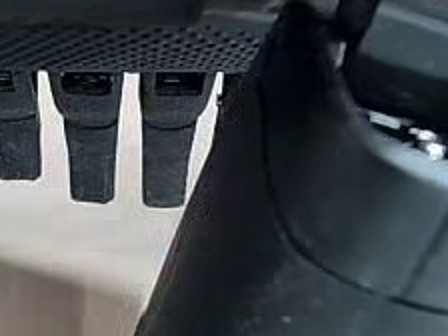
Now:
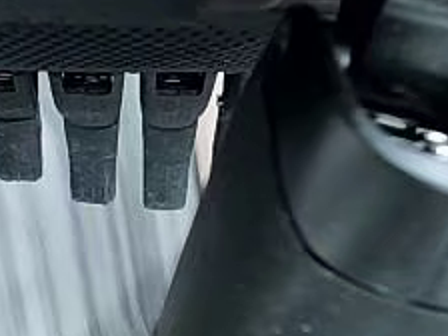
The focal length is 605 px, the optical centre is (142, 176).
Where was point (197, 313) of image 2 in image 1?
on the gripper
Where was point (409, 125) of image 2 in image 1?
on the gripper
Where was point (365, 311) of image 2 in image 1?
on the gripper
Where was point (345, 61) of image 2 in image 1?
on the gripper
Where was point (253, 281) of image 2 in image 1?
on the gripper
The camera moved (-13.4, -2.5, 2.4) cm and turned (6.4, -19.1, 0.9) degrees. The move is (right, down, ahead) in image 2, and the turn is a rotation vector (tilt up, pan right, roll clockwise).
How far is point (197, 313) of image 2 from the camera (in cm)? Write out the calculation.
Match in image 1: it moves with the camera, so can't triangulate
Estimated depth ≈ 6.7 cm
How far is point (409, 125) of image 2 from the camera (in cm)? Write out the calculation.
Match in image 1: it moves with the camera, so can't triangulate
Estimated depth ≈ 6.3 cm
